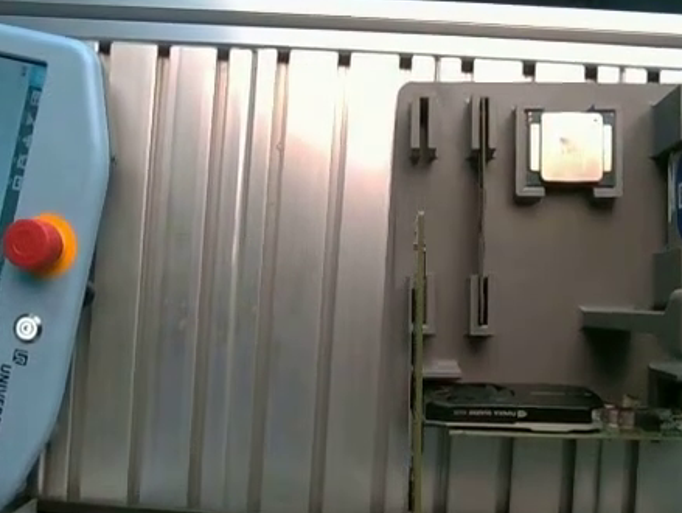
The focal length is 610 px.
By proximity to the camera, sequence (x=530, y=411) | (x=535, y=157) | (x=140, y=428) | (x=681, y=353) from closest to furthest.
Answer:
(x=681, y=353), (x=530, y=411), (x=535, y=157), (x=140, y=428)

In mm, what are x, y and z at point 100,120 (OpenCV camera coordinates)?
(-141, -80, 378)

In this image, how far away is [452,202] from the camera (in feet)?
1.255

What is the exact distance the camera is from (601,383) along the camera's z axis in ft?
1.189

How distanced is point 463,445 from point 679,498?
0.462ft

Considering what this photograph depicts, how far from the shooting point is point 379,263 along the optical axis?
0.390 m

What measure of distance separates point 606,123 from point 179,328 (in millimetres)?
296

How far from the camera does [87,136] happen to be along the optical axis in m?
0.374

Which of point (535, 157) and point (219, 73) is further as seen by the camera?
point (219, 73)

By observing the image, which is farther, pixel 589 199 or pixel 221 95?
pixel 221 95

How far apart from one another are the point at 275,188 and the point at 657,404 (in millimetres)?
273

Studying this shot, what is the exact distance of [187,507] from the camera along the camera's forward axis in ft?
1.265

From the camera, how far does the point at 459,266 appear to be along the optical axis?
1.239ft

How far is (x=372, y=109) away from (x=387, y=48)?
4.1 centimetres

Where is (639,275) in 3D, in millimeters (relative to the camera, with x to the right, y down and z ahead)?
(186, 12, 367)

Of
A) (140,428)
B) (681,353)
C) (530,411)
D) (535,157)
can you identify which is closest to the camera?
(681,353)

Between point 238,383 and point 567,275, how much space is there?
0.218 meters

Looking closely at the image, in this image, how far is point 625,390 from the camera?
0.361 metres

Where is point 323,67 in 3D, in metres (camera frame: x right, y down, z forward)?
(-0.010, -0.122, 0.408)

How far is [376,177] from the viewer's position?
0.397 metres

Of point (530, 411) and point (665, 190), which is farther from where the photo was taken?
point (665, 190)

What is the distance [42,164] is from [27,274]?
0.066 m

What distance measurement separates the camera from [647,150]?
374 mm
